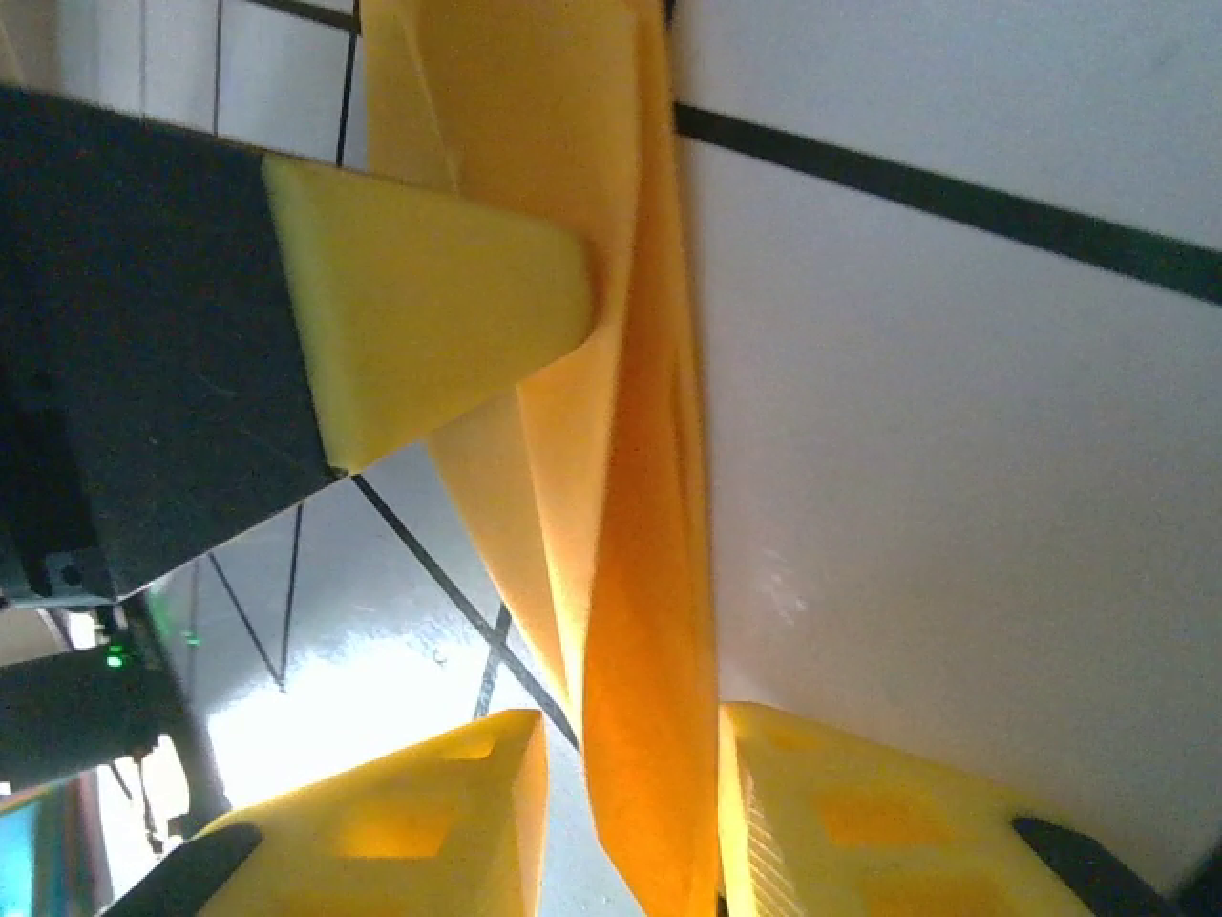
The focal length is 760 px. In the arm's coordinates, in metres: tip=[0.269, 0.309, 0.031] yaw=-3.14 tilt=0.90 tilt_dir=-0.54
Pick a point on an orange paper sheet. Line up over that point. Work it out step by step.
Orange paper sheet: pixel (520, 106)
Spot straight below the gripper: (716, 709)
Offset right in the image ≈ -0.034 m
Offset up in the image ≈ 0.091 m
Image right, in the arm's axes = (cos(yaw), sin(yaw)) = (cos(-3.14), sin(-3.14)) = (-1.000, -0.002)
Image up, in the arm's axes = (-sin(yaw), cos(yaw)) = (0.002, -1.000)
Move = offset right · image right + offset up · image up = -0.034 · (-1.000, -0.002) + 0.091 · (0.002, -1.000) = (0.034, -0.091) m
Target = tip + move = (0.269, 0.309) + (0.034, -0.091) = (0.303, 0.218) m
Length of the move = √(0.034² + (-0.091)²) = 0.097 m
Lined up already (within 0.02 m)? 0.097 ≥ 0.02, so no
